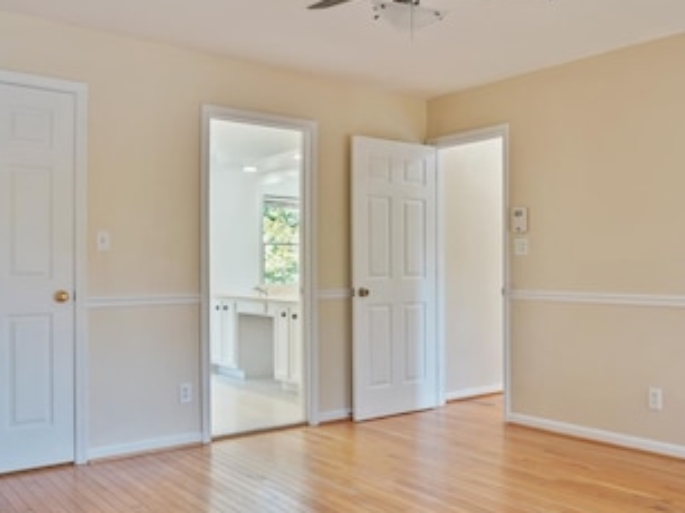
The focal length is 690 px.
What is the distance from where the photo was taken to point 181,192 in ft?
15.5

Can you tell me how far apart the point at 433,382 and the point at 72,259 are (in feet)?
9.13

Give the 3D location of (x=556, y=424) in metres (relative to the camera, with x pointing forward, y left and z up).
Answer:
(4.57, -1.50, -1.18)

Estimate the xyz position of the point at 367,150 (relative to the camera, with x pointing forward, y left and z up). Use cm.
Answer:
(530, -22, 80)

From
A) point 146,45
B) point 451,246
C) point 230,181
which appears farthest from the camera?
point 230,181

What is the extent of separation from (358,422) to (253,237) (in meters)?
3.74

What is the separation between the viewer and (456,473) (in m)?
3.76

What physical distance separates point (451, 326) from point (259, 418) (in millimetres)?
1736

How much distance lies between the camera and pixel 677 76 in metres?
3.84

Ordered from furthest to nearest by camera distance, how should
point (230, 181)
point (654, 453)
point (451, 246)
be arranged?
point (230, 181) → point (451, 246) → point (654, 453)

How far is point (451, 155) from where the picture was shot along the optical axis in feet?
19.6

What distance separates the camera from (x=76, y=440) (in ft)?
14.3

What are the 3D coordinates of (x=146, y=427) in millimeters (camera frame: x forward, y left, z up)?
(4581, 1183, -1072)

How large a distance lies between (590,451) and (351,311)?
81.2 inches

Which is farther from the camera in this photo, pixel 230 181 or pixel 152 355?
pixel 230 181

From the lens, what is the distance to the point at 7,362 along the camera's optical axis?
4.22 metres

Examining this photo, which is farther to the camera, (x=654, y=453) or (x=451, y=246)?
(x=451, y=246)

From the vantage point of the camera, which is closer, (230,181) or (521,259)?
(521,259)

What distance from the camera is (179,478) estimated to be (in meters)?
3.97

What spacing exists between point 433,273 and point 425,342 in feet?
1.87

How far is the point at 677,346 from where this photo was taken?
382 cm

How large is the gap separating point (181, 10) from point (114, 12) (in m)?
0.39

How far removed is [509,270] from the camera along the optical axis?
4.97m
